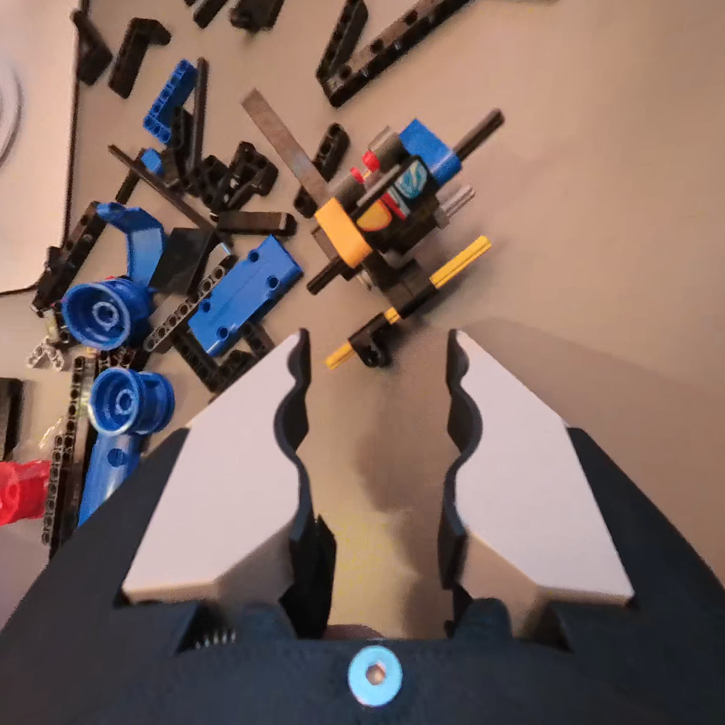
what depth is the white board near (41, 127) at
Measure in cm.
26.7 centimeters
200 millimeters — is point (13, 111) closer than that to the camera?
Nope
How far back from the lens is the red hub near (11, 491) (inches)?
8.7 inches
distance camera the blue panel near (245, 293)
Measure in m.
0.189 meters
